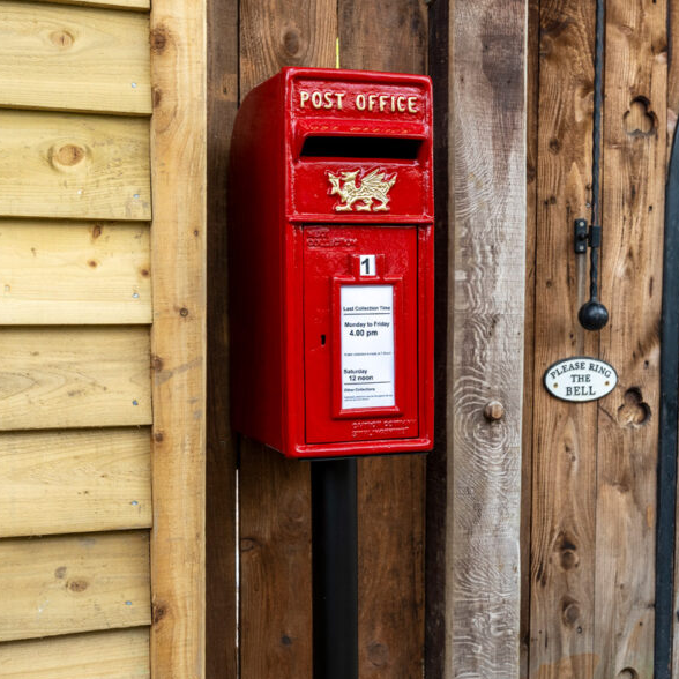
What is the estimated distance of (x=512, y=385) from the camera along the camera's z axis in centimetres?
199

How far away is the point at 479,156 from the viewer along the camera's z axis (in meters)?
1.94

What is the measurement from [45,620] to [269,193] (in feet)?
3.07

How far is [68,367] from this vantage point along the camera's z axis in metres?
1.53

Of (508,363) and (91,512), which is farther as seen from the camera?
(508,363)

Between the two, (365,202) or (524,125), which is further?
(524,125)

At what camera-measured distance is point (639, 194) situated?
2292 mm

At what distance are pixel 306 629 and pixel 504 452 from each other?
68 centimetres

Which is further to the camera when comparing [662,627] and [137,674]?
[662,627]

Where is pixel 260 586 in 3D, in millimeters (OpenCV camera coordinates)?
(-197, 614, 2008)

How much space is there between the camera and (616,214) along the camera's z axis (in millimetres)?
2272

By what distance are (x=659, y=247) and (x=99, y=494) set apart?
1.68 metres

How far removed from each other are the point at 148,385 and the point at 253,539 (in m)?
0.61

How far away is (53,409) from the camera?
153cm

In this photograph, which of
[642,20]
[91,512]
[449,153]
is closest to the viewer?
[91,512]

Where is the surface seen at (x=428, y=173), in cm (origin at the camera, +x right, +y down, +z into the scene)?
(18, -34, 163)

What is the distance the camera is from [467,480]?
1970 millimetres

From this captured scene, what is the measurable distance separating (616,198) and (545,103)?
1.10ft

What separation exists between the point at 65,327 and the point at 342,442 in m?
0.58

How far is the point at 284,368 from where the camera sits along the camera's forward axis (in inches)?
61.5

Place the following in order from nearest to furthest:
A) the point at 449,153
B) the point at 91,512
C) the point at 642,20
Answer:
the point at 91,512 → the point at 449,153 → the point at 642,20

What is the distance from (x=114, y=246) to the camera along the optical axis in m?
1.55

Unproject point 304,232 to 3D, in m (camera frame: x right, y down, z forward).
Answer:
(-0.07, -0.21, 1.55)
